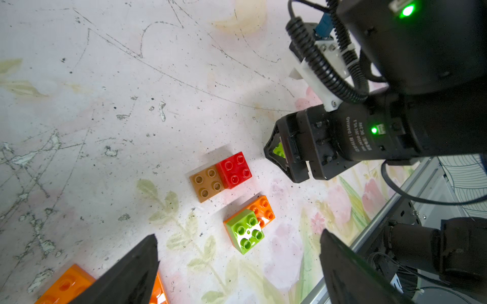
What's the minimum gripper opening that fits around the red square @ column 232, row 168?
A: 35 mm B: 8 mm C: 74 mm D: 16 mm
A

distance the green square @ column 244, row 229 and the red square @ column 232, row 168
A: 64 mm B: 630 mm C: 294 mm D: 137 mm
A

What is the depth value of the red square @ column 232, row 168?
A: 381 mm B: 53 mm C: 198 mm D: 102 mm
C

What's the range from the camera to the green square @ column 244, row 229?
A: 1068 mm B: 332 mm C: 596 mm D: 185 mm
D

